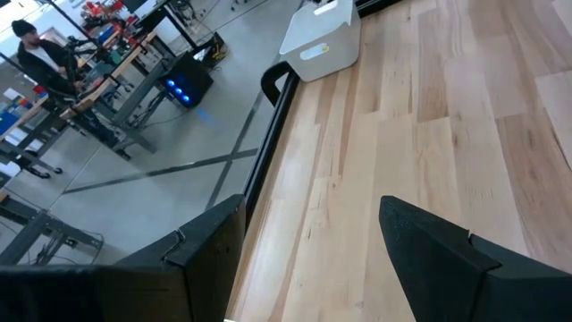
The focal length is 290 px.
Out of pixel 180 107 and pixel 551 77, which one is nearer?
pixel 551 77

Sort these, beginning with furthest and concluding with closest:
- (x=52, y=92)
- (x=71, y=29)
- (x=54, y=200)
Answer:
(x=54, y=200) → (x=71, y=29) → (x=52, y=92)

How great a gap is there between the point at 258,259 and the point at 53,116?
427.5cm

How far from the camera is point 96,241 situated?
2585 mm

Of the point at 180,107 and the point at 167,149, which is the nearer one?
the point at 167,149

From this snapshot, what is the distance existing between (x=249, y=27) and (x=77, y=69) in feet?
7.700

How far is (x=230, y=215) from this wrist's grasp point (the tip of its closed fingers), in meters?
0.036

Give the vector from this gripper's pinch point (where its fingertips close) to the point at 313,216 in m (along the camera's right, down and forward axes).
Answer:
(0.022, 0.049, 0.265)

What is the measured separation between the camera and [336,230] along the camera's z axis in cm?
34.2

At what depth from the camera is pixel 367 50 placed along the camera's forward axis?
0.554m

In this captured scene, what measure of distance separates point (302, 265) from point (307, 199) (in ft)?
0.307

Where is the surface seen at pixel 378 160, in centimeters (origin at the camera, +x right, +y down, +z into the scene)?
(11.7, -0.4, 37.3)

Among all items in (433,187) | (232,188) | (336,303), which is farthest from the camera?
(232,188)

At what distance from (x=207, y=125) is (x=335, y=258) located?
9.260 feet

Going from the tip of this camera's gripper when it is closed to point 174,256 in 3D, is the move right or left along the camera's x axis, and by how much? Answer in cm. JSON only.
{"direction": "left", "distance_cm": 3.5}

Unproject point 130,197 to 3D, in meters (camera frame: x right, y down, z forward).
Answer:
(-1.570, 0.336, 2.875)

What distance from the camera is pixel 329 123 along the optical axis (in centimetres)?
47.8

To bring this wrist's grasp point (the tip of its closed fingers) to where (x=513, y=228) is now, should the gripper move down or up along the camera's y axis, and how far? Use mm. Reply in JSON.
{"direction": "down", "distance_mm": 37}

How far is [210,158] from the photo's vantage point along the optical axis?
247.8cm

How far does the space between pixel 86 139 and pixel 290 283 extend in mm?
5086

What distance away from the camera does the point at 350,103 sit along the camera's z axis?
480 mm

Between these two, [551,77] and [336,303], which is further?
[551,77]

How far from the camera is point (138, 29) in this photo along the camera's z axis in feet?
11.341

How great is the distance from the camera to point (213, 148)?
8.467 feet

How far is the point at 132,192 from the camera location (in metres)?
2.911

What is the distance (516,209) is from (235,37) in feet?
15.534

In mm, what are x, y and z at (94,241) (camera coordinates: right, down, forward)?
(-1738, 702, 2571)
